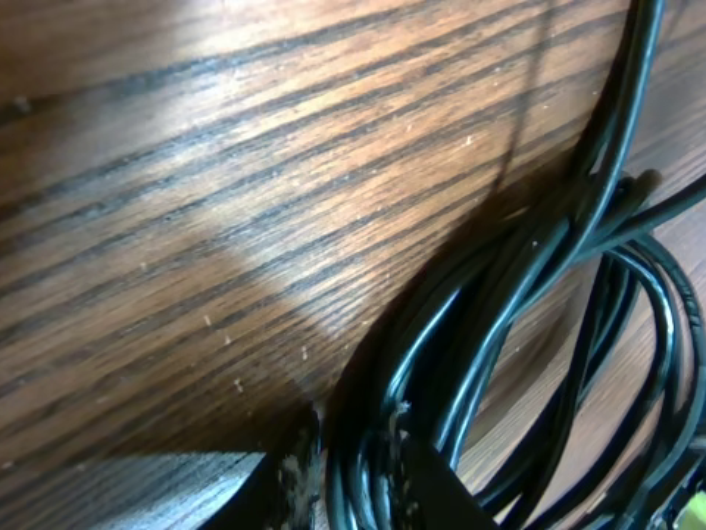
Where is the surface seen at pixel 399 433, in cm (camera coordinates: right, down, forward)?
(0.8, 3.1, 8.7)

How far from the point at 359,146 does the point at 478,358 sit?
0.052 m

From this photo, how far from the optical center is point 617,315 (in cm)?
15.0

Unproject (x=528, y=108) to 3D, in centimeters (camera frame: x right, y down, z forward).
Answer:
(3.5, -3.1, 9.4)

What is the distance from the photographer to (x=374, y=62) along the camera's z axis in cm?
6.8

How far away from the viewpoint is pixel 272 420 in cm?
8.9

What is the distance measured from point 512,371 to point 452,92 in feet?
0.312

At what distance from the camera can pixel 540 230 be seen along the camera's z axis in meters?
0.101

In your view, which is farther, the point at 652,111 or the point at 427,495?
the point at 652,111

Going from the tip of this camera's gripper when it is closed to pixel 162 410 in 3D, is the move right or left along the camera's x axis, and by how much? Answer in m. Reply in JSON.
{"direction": "left", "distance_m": 0.029}

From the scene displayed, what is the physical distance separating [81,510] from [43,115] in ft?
0.191

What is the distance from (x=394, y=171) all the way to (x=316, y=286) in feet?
0.076

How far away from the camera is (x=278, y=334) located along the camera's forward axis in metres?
0.080

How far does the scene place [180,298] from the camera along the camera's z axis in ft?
0.218

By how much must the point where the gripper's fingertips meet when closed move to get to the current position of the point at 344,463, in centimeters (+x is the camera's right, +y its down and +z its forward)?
(-0.2, 0.8, 0.7)

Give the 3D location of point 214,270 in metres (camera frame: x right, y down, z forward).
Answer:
(-0.020, 0.001, 0.068)

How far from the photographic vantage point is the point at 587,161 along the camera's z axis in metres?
0.112

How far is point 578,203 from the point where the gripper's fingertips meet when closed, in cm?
7.0

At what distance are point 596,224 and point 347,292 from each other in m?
0.060

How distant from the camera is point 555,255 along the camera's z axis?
105mm

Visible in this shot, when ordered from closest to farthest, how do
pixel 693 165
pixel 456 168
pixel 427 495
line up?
pixel 427 495 < pixel 456 168 < pixel 693 165

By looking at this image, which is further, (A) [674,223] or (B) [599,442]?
(B) [599,442]

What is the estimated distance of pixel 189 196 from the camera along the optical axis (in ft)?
0.199

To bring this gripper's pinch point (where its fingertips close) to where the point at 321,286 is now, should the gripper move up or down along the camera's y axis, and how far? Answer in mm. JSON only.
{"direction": "up", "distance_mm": 30}

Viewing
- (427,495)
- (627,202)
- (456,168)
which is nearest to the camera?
(427,495)

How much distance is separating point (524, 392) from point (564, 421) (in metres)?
0.015

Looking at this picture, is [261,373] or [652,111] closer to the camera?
[261,373]
